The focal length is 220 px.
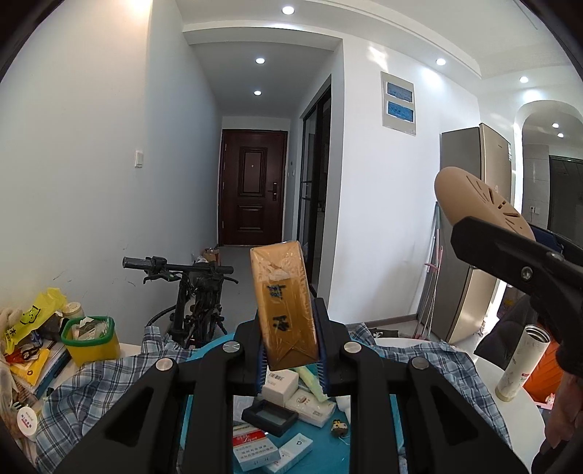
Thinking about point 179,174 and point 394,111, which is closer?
point 394,111

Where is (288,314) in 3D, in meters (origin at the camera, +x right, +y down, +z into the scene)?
(-0.001, 0.026, 0.085)

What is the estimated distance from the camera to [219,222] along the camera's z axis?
4.022 m

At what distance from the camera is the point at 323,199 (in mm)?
2303

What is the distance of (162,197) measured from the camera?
1.426 metres

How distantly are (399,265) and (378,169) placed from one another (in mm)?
791

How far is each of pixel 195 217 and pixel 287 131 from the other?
248.9cm

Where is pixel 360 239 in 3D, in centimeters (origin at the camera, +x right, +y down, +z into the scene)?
(50.1, -5.4, 158.0)

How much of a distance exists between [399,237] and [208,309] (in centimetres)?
147.1

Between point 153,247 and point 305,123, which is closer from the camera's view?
point 153,247

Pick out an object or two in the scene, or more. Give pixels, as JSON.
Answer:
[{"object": "crumpled blue-checked cloth", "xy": [91, 387]}, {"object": "white cylindrical flask", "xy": [521, 361]}]

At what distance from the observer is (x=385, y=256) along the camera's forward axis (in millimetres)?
1652

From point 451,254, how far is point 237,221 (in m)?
3.501

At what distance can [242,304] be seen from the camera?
2.120m

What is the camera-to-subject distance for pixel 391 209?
1.559 metres

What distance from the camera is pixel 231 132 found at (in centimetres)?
364.2

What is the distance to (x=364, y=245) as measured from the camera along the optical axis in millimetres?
1599

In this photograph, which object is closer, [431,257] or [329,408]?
[329,408]
